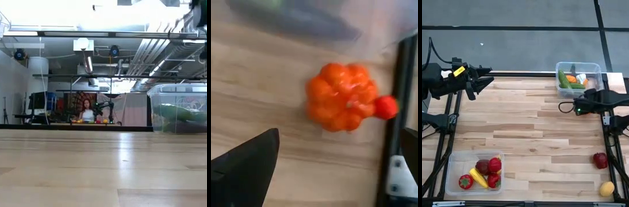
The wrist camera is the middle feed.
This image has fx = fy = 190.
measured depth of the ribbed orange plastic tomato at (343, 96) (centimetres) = 19.2
